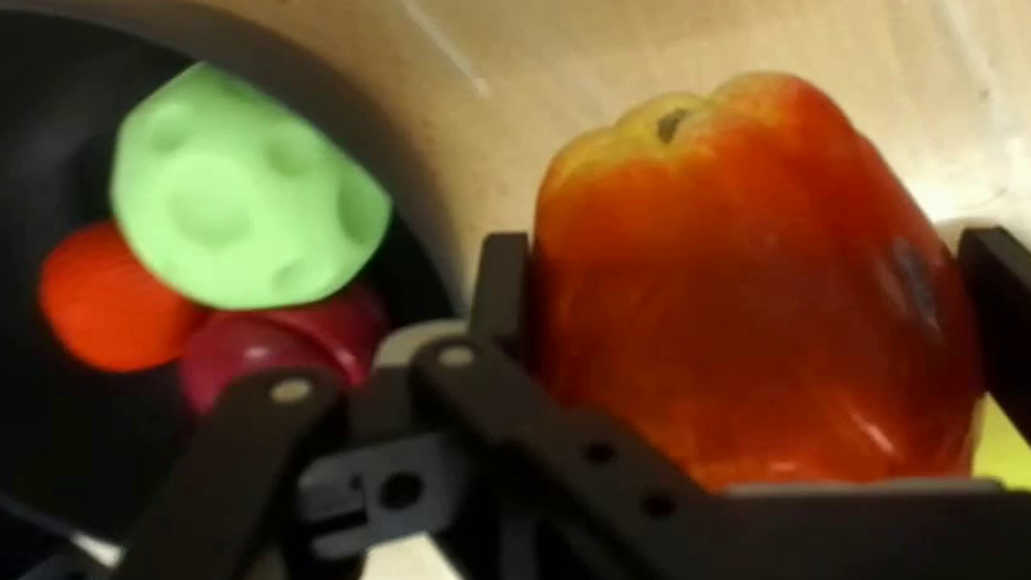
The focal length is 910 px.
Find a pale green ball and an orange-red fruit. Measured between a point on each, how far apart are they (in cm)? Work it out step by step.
Pale green ball: pixel (237, 196), depth ≈ 20.7 cm
Orange-red fruit: pixel (111, 297), depth ≈ 24.9 cm
Offset in the image plane ≈ 5.7 cm
Depth offset = 24.9 - 20.7 = 4.2 cm
Straight-line distance = sqrt(offset in the image plane^2 + depth offset^2) = sqrt(5.7^2 + 4.2^2) = 7.1 cm
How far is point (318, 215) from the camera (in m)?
0.210
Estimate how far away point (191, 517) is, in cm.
8.7
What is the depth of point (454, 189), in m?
0.274
